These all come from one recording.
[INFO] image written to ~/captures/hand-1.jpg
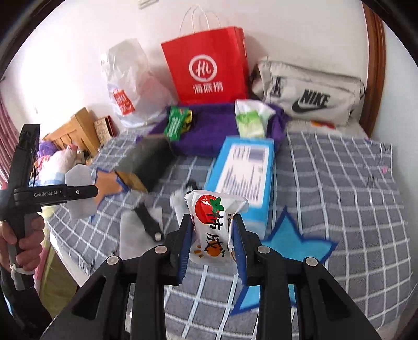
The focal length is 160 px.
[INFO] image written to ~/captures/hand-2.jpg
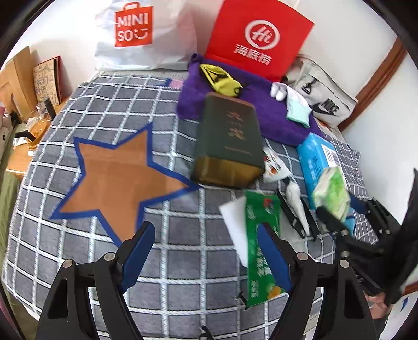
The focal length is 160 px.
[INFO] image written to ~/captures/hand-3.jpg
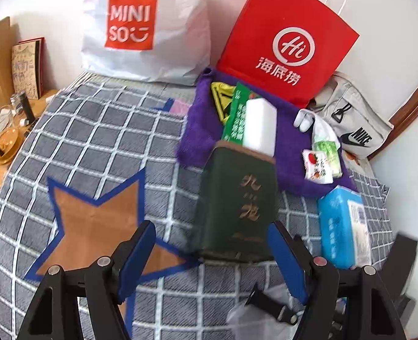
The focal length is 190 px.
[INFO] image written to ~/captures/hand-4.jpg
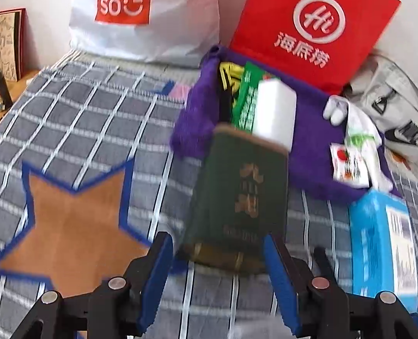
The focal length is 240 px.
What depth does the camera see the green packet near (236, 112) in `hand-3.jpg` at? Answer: 11.0 in
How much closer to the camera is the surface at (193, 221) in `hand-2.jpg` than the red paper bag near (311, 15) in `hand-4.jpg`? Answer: 4.0 in
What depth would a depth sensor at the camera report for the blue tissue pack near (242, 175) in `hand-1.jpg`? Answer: 8.9 in
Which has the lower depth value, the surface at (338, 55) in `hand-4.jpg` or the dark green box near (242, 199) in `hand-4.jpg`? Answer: the dark green box near (242, 199) in `hand-4.jpg`
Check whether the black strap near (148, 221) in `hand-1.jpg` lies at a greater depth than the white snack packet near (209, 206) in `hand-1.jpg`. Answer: yes
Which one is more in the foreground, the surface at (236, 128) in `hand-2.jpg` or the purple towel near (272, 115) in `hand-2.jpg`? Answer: the surface at (236, 128) in `hand-2.jpg`
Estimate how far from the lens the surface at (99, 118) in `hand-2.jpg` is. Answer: 8.1 in
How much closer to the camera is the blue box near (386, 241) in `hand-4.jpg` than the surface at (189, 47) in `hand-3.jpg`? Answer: 1.9 in
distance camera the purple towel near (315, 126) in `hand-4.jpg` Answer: 14.5 in
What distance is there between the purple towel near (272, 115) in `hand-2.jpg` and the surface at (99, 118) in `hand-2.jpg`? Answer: 13.8 in
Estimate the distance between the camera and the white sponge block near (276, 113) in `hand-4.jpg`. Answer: 10.4 in
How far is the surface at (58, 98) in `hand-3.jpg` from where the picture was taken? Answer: 8.7 in
